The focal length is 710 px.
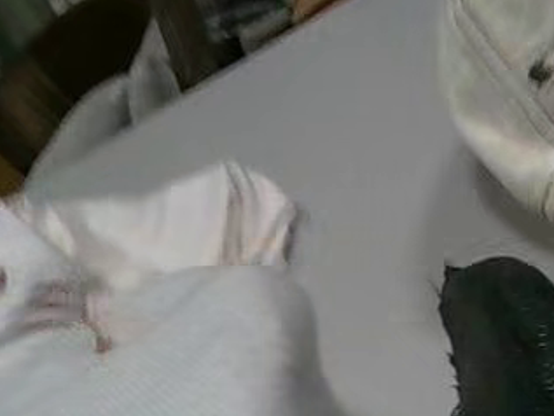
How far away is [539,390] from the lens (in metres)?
0.066

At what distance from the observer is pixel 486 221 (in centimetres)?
36.6

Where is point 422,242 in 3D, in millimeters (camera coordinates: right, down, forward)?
(81, 18, 383)

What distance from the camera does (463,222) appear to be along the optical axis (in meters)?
0.375

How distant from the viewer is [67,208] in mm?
540

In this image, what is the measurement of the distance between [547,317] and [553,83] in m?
0.239

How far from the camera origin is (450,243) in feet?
1.209

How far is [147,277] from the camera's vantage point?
45.6 cm

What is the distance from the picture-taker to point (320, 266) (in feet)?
1.386

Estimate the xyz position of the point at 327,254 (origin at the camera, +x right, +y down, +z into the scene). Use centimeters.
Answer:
(3.2, 2.8, 42.8)

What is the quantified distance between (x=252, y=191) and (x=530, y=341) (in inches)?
16.34

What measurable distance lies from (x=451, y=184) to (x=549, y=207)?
0.425 feet

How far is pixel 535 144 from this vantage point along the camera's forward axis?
28.9 centimetres

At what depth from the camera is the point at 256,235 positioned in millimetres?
458

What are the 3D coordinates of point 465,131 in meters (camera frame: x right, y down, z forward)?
(0.084, -0.034, 0.304)
